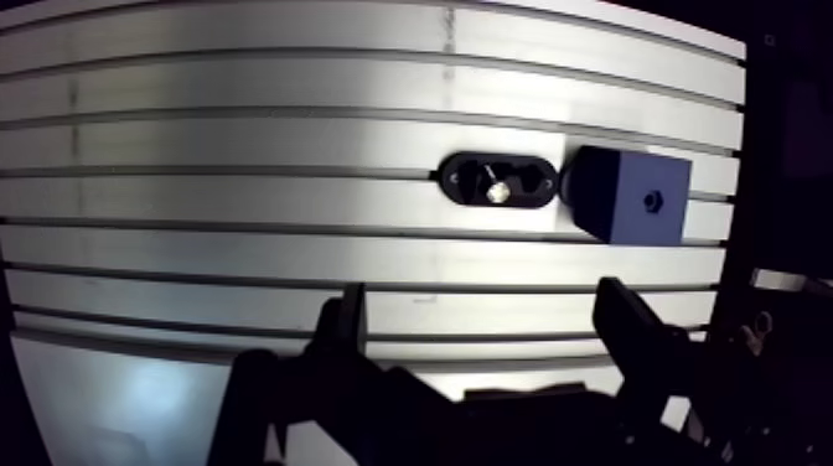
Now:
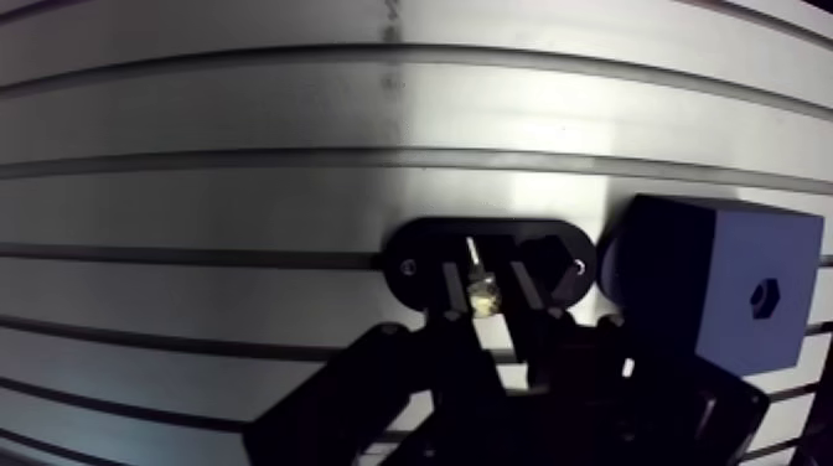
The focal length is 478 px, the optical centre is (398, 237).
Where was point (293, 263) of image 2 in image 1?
[384, 176]
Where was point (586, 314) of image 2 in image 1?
[552, 212]
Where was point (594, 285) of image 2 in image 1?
[557, 195]
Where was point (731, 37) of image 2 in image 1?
[650, 54]
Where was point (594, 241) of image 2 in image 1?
[557, 170]
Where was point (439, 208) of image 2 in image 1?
[471, 147]
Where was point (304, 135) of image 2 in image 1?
[397, 102]
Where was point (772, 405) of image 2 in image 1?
[682, 294]
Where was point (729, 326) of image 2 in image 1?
[631, 215]
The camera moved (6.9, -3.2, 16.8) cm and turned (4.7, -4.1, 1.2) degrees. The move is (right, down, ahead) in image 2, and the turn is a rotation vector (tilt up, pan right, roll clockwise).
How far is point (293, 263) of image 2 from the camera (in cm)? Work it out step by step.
In image 1: (384, 176)
Lens distortion: small
With the camera's turn undone = (384, 176) rotated by (-4.7, 4.1, -1.2) degrees = (417, 215)
Disparity in x = 417 − 293 = 124 px
Pixels from centre = 417 − 398 = 19 px
Depth = (focal length × move right − pixels from centre × move ahead) ÷ disparity = (478 × 6.9 − 19 × 16.8) ÷ 124 = (3298.2 − 319.2) ÷ 124 = 2979 ÷ 124 = 24.0 cm
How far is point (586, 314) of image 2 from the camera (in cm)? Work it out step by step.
In image 1: (552, 212)
Lens distortion: too large to triangulate
Depth by eye ≈ 23.3 cm
